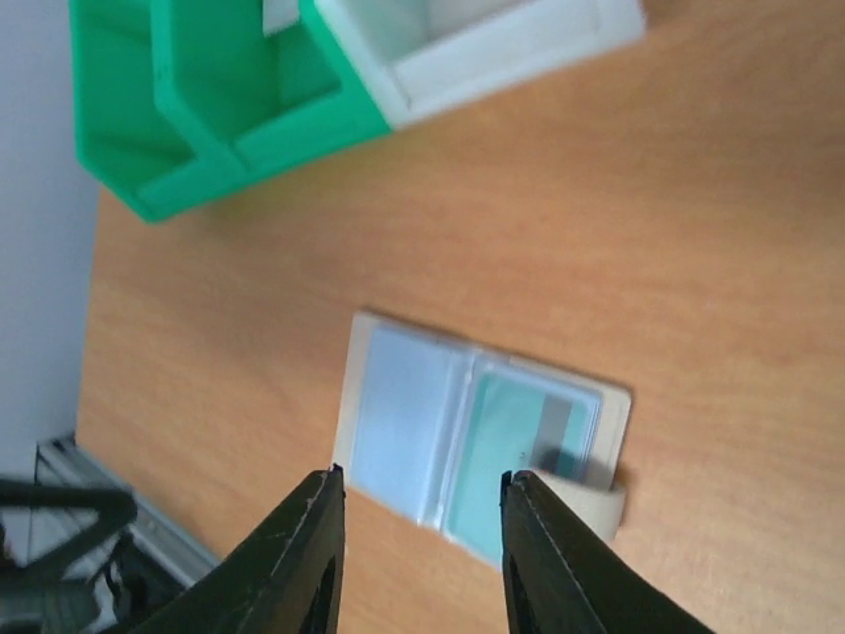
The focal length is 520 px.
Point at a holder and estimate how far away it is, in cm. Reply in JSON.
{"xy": [396, 436], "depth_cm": 28.3}
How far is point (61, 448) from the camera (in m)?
0.58
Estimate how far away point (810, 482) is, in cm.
18.6
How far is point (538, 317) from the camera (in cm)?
24.6
